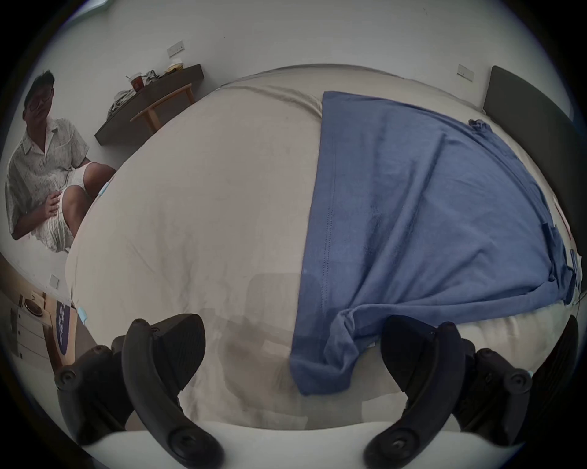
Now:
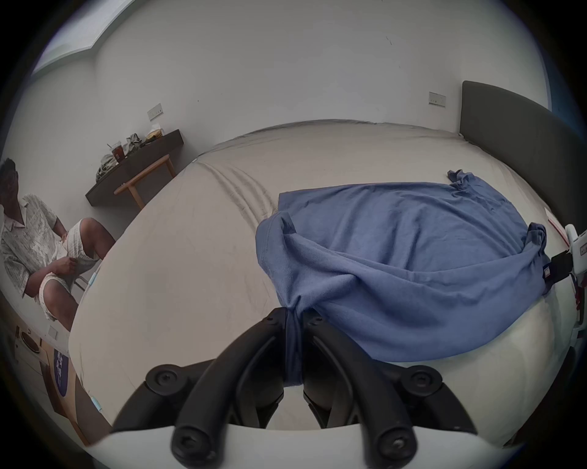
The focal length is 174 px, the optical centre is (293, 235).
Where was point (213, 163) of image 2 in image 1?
[243, 85]
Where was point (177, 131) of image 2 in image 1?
[198, 65]
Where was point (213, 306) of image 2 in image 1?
[270, 147]
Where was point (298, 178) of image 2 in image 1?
[339, 90]
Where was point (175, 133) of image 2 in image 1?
[197, 67]
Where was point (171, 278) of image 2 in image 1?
[213, 142]
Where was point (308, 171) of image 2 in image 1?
[346, 88]
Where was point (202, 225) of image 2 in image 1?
[246, 111]
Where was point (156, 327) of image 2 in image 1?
[190, 178]
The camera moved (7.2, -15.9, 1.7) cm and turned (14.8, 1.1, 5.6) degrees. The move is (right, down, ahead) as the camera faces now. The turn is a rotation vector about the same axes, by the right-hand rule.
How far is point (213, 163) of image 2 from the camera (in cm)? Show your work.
In image 1: (243, 85)
Lens distortion: too large to triangulate
Estimated depth ≈ 72.3 cm
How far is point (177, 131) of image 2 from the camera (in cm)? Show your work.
In image 1: (198, 65)
Lens distortion: too large to triangulate
Estimated depth ≈ 102.4 cm
